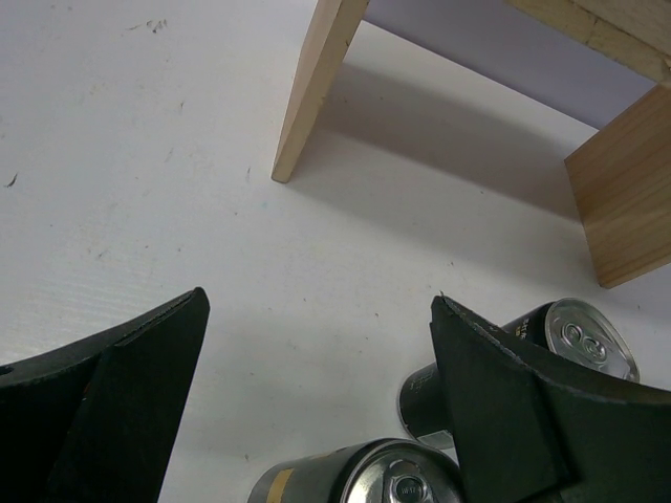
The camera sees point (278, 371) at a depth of 0.28 meters.
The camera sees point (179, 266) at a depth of 0.29 meters.
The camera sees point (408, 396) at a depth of 0.29 meters.
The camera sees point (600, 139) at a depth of 0.51 meters.
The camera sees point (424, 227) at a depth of 0.40 meters.
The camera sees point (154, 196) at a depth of 0.31 meters.
